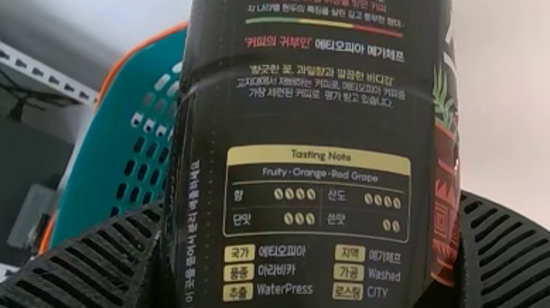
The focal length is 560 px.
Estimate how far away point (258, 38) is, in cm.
9.6
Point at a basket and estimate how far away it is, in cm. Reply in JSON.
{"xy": [119, 168], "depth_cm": 73.5}
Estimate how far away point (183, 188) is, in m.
0.097
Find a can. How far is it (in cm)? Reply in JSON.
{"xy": [308, 249], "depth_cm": 8.8}
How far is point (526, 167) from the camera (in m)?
0.370
